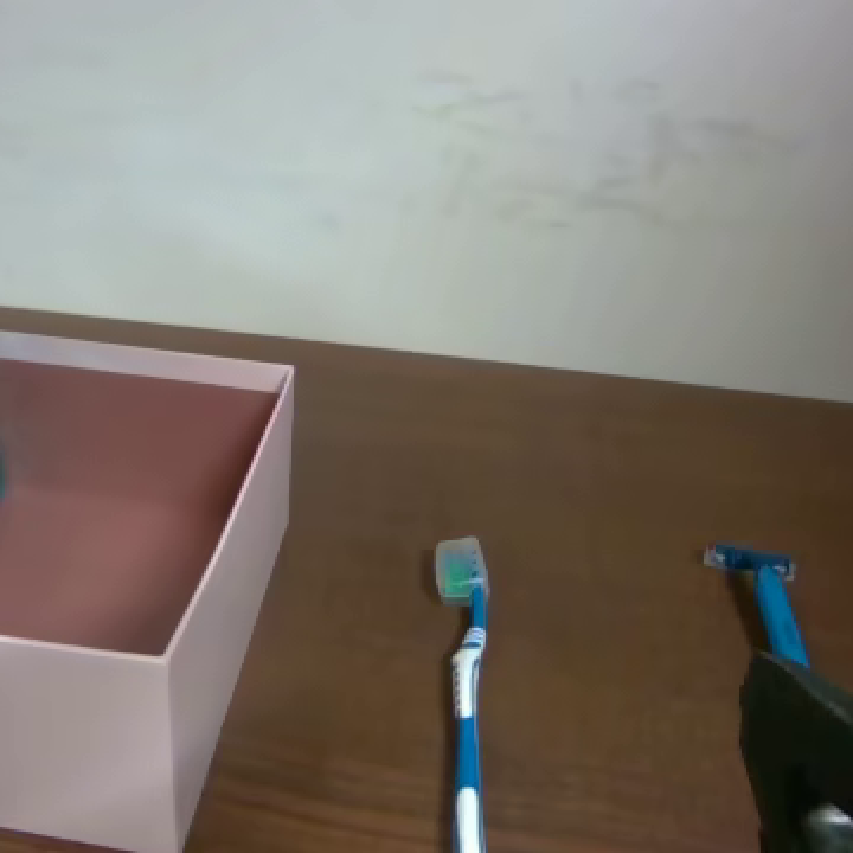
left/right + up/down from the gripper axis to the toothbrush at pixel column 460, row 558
Right 6.2 cm; down 14.3 cm.

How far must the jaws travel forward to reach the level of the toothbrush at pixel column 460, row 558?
About 24.1 cm.

